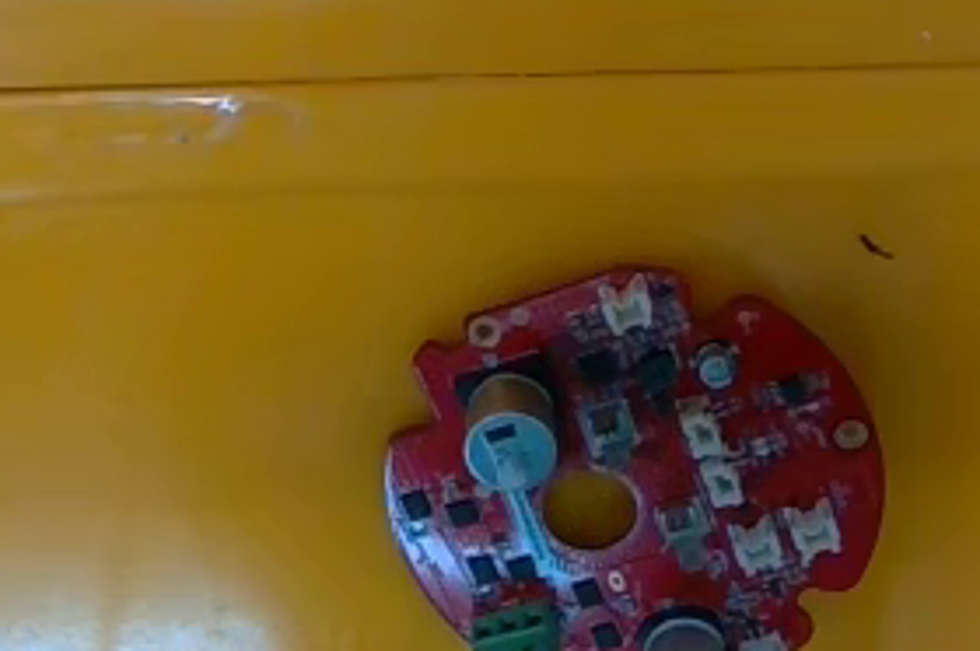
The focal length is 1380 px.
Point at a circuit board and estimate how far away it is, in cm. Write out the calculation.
Pixel: (565, 488)
Endpoints: (391, 512), (881, 453)
Apparent size = √((881 - 391)² + (512 - 453)²) = 494 px
True size ≈ 9.2 cm
Distance = focal length × true size / apparent size = 1380 × 9.2 / 494 = 25.7 cm
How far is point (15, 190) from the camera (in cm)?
17.5
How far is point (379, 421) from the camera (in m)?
0.259
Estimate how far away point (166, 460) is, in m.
0.259
